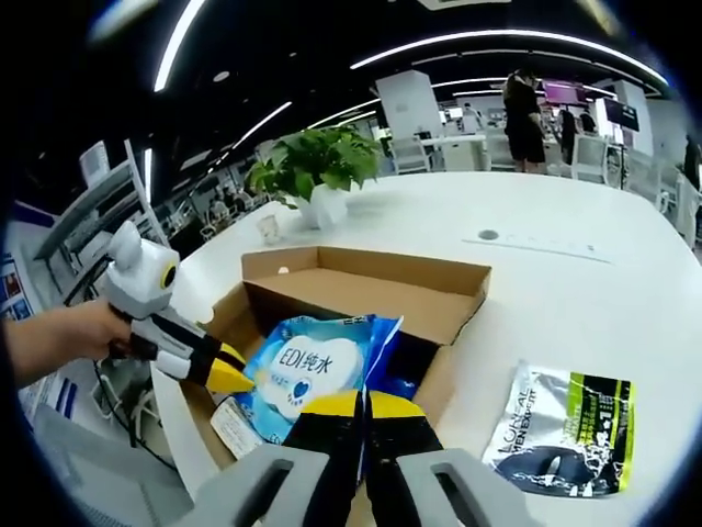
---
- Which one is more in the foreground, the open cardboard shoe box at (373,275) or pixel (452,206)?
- That's the open cardboard shoe box at (373,275).
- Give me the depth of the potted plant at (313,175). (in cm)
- Maybe 53.7 cm.
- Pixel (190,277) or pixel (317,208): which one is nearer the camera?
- I'd say pixel (317,208).
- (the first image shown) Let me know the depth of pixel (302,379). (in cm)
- Its depth is about 16.0 cm.
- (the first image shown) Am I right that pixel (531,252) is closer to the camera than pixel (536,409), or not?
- Nope.
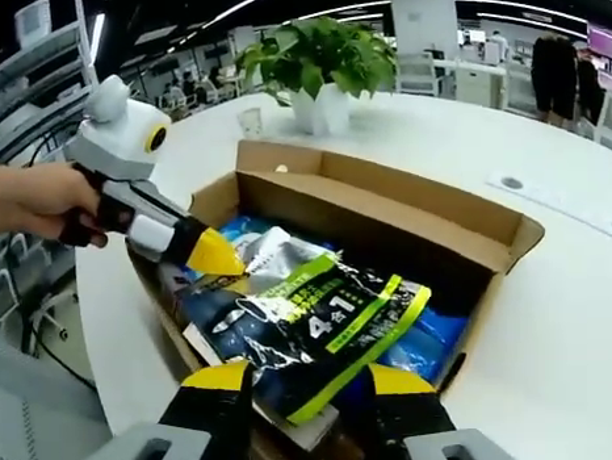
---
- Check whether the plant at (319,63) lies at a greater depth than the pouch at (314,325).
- Yep.
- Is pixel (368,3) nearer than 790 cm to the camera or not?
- Yep.
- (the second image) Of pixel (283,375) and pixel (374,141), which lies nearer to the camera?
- Closer: pixel (283,375)
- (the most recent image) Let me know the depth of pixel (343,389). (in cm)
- Depth: 12.2 cm.
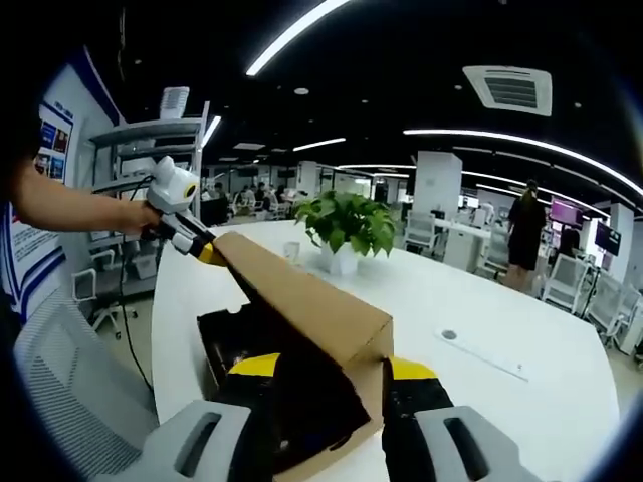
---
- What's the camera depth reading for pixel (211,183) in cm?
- 528.7 cm from the camera.
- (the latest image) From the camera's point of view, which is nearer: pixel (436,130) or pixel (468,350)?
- Should be pixel (468,350).
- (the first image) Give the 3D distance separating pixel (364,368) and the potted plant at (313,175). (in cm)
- The distance is about 53.6 cm.
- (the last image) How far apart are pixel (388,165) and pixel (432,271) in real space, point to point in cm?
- Around 522.5 cm.
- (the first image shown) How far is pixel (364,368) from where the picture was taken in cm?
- Its depth is about 12.3 cm.
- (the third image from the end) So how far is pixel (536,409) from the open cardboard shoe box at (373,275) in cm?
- About 28.1 cm, straight-line.
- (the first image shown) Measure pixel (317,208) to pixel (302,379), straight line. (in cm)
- About 54.5 cm, straight-line.
